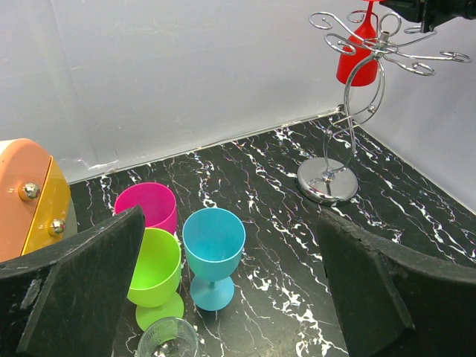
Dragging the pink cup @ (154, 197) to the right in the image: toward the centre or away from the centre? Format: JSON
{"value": "toward the centre"}
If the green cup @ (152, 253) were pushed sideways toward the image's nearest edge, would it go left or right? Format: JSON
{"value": "left"}
